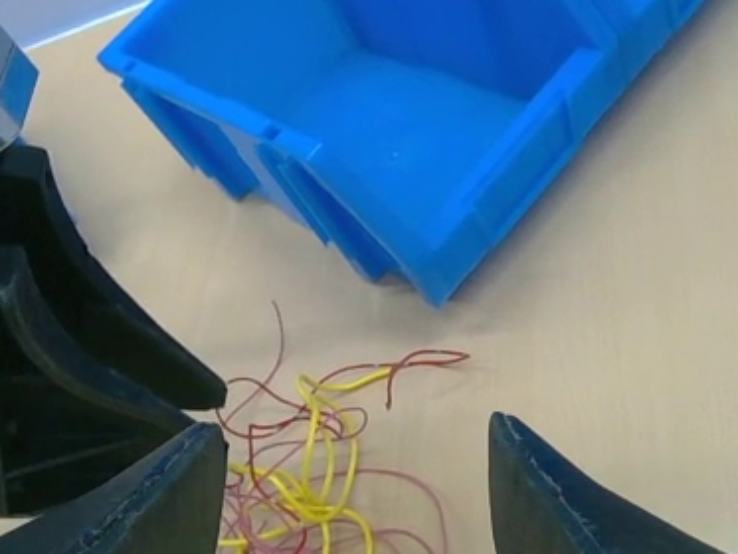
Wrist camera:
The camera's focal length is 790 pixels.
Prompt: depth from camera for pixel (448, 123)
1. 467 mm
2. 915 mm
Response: 1.

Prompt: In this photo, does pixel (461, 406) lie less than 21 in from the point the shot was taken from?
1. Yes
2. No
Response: 1.

